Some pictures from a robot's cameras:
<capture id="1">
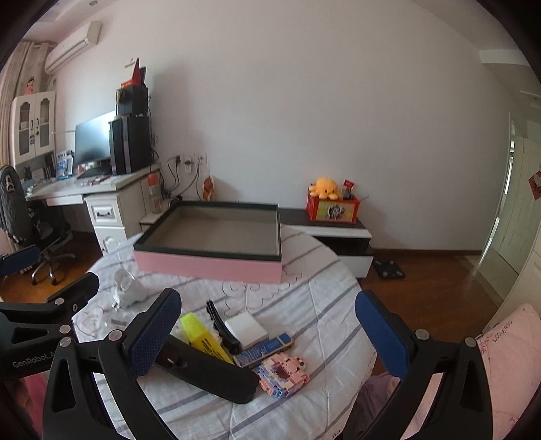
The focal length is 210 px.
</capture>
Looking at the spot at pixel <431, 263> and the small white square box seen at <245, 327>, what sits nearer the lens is the small white square box seen at <245, 327>.
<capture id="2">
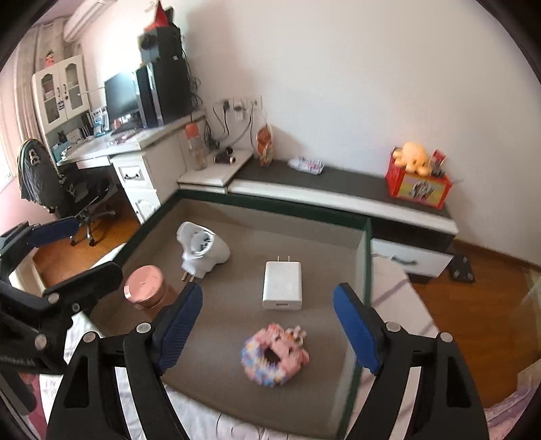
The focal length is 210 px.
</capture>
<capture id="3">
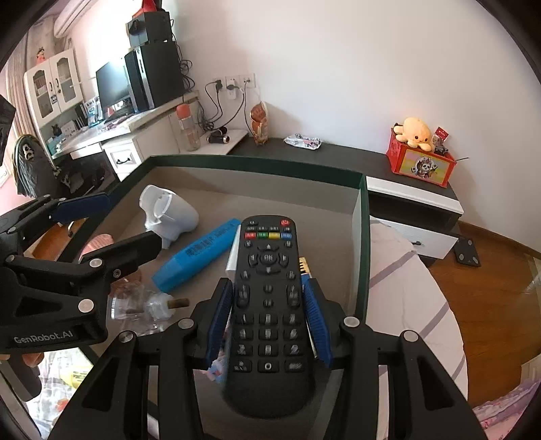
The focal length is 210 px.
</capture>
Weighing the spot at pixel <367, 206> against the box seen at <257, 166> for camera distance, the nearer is the spot at pixel <367, 206>.
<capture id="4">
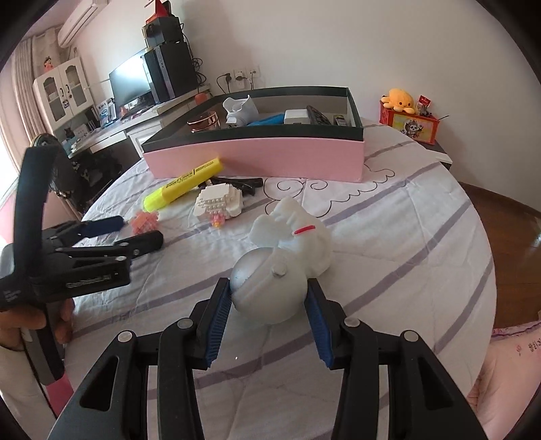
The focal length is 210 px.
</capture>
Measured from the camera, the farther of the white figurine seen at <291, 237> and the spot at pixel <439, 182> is the spot at pixel <439, 182>.
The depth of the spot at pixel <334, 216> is 0.17 m.
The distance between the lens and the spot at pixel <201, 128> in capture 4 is 0.26 m.
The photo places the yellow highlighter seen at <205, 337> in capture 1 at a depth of 0.21 m.
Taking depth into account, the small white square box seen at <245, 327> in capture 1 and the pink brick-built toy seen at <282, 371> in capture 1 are 0.08 m apart.
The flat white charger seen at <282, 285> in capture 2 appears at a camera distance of 0.21 m.
